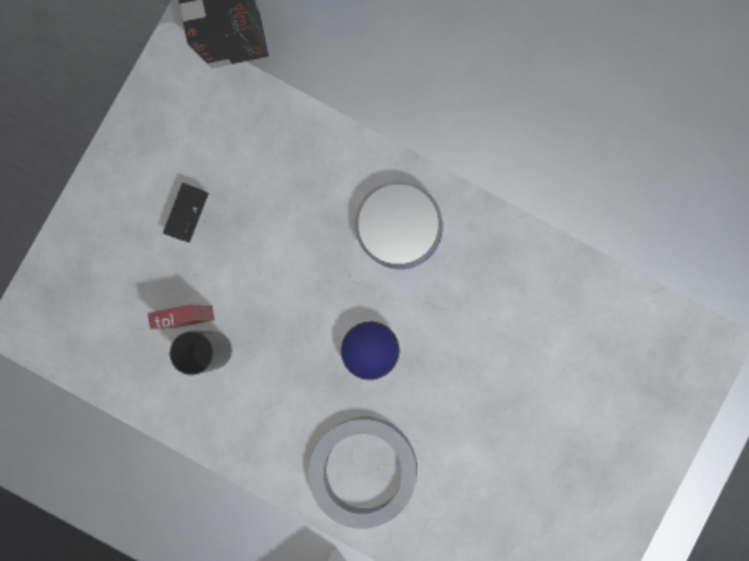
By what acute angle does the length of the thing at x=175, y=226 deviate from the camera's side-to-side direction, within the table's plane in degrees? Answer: Approximately 69 deg
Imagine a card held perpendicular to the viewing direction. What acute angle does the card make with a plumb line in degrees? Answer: Approximately 84 deg
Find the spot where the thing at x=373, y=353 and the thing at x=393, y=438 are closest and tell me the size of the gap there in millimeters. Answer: Approximately 38 millimetres
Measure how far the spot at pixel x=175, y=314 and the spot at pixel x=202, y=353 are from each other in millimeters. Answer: Approximately 75 millimetres
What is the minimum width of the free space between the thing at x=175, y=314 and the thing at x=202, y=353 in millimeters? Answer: Approximately 9 millimetres
